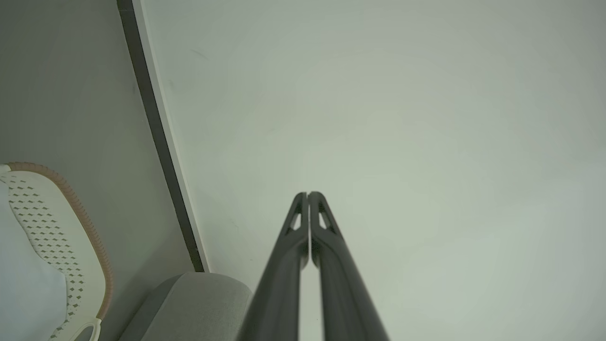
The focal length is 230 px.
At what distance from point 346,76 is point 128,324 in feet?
3.03

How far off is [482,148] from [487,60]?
255 mm

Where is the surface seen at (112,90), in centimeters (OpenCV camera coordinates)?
(-48.8, -23.0, 56.9)

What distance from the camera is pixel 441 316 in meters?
1.12

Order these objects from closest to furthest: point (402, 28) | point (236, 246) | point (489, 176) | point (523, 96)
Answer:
point (402, 28) → point (523, 96) → point (489, 176) → point (236, 246)

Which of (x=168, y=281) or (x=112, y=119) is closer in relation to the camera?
(x=112, y=119)

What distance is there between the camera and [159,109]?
0.68 meters

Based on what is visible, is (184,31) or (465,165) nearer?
(184,31)

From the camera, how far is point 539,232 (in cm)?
85.0

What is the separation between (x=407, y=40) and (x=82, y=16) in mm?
762

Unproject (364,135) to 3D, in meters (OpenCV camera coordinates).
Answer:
(0.186, -0.136, 0.706)

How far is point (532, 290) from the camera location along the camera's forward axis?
3.310ft

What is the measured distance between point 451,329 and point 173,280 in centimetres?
135.5

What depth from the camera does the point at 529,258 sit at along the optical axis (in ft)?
3.00

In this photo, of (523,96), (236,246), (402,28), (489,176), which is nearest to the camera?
(402,28)

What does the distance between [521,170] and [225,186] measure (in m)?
1.00

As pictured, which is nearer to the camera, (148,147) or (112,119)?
(112,119)

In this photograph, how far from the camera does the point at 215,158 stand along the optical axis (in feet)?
2.50

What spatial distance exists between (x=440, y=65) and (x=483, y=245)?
721mm

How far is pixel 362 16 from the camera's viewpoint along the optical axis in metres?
0.56

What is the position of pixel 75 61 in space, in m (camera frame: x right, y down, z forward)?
(-0.492, -0.256, 0.466)

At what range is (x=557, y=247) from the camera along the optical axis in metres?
0.88

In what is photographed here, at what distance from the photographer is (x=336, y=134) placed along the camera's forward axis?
2.323 ft
